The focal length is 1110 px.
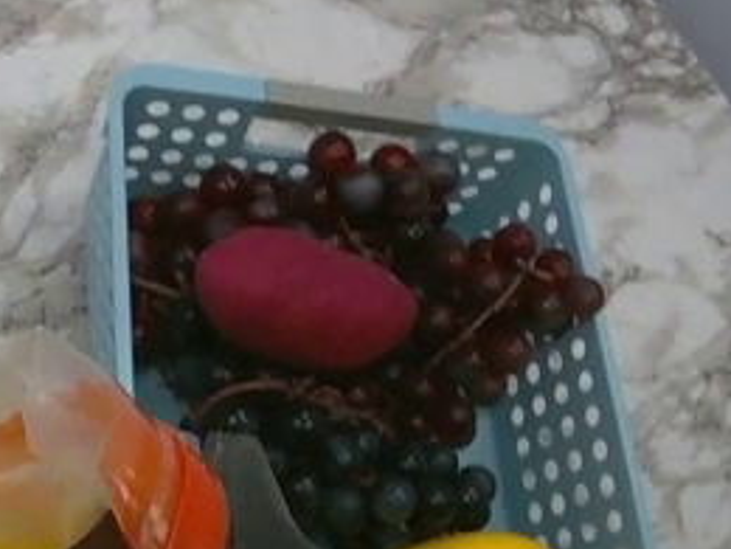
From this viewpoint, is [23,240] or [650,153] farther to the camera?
[650,153]

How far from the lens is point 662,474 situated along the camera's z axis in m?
0.56

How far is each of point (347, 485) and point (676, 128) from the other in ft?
1.22

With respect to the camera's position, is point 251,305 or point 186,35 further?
point 186,35

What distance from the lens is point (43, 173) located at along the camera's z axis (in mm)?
478

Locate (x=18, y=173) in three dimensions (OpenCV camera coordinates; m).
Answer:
(-0.152, -0.044, 0.473)

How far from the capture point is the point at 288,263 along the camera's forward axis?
37.9cm

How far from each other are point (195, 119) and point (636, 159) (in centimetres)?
30.5

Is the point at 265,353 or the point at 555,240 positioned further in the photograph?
the point at 555,240

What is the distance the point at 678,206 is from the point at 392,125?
24.6cm

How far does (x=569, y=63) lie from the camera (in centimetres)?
66.1

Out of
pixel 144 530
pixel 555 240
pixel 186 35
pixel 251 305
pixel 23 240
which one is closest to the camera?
pixel 144 530

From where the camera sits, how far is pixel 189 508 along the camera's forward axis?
109mm

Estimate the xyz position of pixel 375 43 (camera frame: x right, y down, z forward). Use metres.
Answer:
(0.004, -0.123, 0.599)

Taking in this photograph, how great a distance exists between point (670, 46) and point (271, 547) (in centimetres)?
66.2

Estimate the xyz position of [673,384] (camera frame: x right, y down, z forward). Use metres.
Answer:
(0.159, 0.058, 0.591)

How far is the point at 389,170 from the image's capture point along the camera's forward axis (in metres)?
0.48

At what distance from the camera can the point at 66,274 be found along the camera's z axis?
46.3 cm

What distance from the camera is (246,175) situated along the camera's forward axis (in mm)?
477

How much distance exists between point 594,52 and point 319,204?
276 mm

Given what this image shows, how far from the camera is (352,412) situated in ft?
1.36

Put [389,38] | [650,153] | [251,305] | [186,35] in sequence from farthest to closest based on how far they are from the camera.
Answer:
1. [650,153]
2. [389,38]
3. [186,35]
4. [251,305]

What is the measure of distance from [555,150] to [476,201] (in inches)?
1.94
